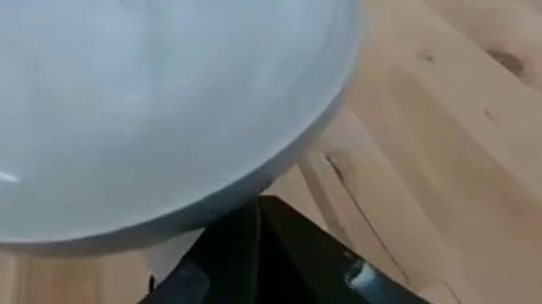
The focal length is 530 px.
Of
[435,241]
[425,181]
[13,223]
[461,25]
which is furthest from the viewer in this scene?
[461,25]

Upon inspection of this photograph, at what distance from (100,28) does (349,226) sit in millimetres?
191

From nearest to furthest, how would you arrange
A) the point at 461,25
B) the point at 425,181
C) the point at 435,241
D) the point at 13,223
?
the point at 13,223 → the point at 435,241 → the point at 425,181 → the point at 461,25

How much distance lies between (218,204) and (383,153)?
216mm

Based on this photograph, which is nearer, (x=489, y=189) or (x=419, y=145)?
(x=489, y=189)

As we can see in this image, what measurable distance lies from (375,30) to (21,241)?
1.074 feet

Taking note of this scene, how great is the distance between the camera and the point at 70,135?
0.272ft

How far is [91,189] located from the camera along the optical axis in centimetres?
8.0

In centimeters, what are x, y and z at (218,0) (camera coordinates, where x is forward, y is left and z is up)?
(9.5, 1.0, 2.8)

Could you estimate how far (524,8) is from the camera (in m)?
0.349

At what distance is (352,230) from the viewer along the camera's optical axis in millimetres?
261

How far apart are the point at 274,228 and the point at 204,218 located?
0.012m

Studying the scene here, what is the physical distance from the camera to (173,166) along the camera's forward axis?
8.1 cm

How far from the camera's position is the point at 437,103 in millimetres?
308

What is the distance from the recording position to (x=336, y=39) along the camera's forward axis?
0.093 metres

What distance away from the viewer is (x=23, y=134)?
0.084m

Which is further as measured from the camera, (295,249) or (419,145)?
(419,145)

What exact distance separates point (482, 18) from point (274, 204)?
0.301 meters

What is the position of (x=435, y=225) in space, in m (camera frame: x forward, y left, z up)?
(0.254, -0.074, -0.033)

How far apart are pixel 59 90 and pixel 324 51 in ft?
0.152

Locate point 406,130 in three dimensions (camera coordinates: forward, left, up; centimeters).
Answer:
(29.8, -7.2, 1.2)

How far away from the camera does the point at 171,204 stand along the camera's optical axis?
0.080 m

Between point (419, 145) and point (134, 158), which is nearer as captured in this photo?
point (134, 158)
